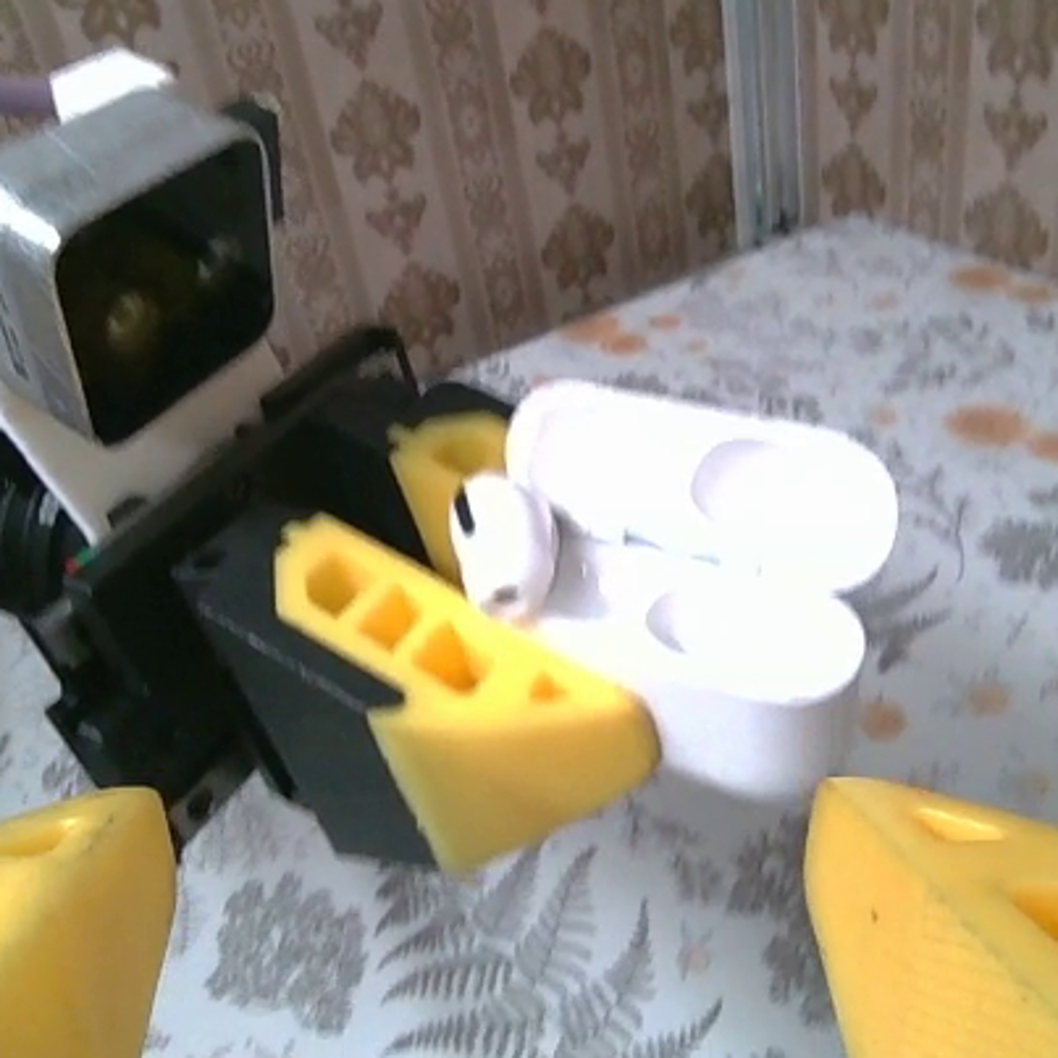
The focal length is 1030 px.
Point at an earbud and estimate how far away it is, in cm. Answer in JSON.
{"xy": [502, 526], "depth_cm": 14.7}
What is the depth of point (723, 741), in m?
0.140
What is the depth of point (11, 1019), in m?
0.064
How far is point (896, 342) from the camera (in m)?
0.648
